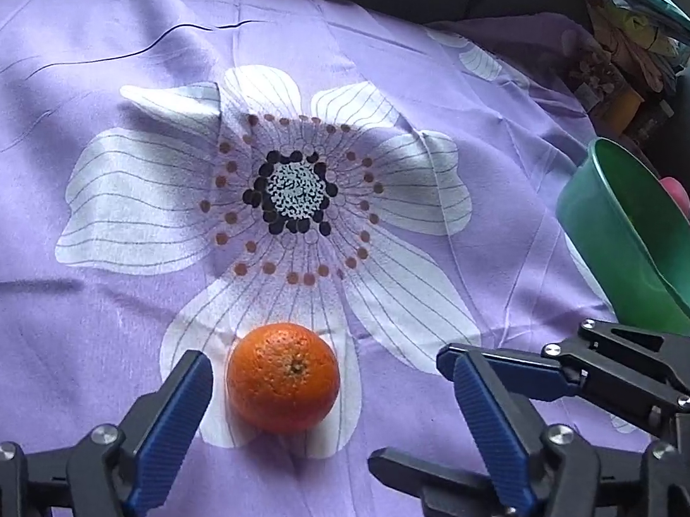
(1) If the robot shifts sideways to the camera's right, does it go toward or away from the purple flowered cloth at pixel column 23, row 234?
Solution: away from
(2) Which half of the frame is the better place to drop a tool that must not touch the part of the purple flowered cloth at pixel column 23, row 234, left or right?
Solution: right
